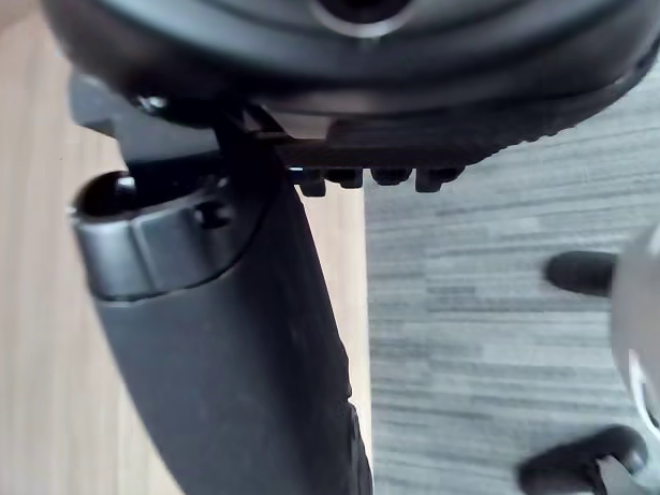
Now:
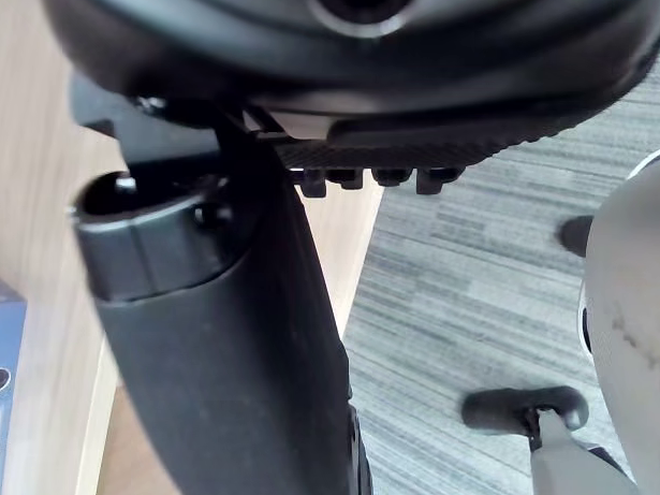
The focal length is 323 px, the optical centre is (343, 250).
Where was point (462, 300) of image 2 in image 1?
[481, 368]
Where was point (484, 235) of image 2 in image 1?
[478, 297]
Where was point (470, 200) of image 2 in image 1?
[452, 267]
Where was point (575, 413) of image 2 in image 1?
[634, 453]
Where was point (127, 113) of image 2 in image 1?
on the gripper
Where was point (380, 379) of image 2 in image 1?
[425, 482]
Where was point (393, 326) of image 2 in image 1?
[422, 416]
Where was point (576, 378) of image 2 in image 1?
[621, 414]
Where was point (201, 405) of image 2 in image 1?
on the gripper
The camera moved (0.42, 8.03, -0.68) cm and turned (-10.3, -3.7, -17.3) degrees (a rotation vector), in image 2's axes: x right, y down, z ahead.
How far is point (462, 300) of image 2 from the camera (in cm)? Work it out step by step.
Match in image 1: (481, 368)
Lens distortion: small
With the camera's turn undone = (481, 368) rotated by (10.3, 3.7, 17.3) degrees = (465, 345)
Shift in y = 345 - 300 = 45 px
Pixels from centre = 345 - 250 = 95 px
Depth = (focal length * move down - pixels from centre * move ahead) / shift = (323 * 8.03 - 95 * (-0.68)) / 45 = (2593.69 - (-64.6)) / 45 = 2658.29 / 45 = 59.1 cm
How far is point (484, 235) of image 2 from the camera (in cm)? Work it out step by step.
Match in image 1: (478, 297)
Lens distortion: small
With the camera's turn undone = (478, 297) rotated by (10.3, 3.7, 17.3) degrees = (488, 281)
Shift in y = 281 - 235 = 46 px
Pixels from centre = 281 - 250 = 31 px
Depth = (focal length * move down - pixels from centre * move ahead) / shift = (323 * 8.03 - 31 * (-0.68)) / 46 = (2593.69 - (-21.08)) / 46 = 2614.77 / 46 = 56.8 cm
